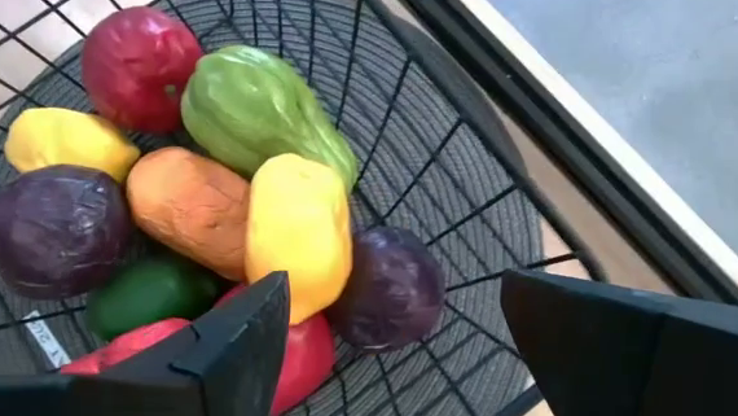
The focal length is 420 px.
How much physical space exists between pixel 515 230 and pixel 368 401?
138 mm

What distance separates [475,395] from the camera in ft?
0.807

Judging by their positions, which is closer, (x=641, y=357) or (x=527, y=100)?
(x=641, y=357)

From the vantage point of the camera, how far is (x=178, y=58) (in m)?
0.227

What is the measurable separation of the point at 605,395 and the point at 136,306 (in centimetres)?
20.9

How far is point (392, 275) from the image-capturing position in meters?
0.204

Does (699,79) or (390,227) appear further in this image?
(699,79)

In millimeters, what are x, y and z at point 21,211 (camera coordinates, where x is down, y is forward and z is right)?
(2, 178, -153)

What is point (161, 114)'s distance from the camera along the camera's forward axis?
23.6 centimetres

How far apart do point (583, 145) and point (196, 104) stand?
0.228 meters

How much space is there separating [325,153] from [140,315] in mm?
125

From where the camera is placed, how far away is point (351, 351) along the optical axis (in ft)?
0.822

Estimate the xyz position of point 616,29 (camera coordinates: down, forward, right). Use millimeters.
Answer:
(-519, 1236, 719)

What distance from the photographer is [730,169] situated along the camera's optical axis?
116.4 cm

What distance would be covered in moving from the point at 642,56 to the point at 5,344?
4.904 feet

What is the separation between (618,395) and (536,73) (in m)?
0.248

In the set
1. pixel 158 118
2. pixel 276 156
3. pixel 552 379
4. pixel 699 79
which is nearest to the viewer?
pixel 552 379

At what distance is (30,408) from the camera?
0.108ft

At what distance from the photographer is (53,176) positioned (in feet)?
0.624

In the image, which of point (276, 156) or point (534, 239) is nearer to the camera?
point (276, 156)

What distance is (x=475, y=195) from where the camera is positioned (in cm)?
26.8

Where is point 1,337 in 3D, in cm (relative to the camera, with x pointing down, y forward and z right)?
(8.1, 25.1, -22.9)

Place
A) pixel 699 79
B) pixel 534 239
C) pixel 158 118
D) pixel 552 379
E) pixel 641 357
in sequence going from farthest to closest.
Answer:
1. pixel 699 79
2. pixel 534 239
3. pixel 158 118
4. pixel 552 379
5. pixel 641 357
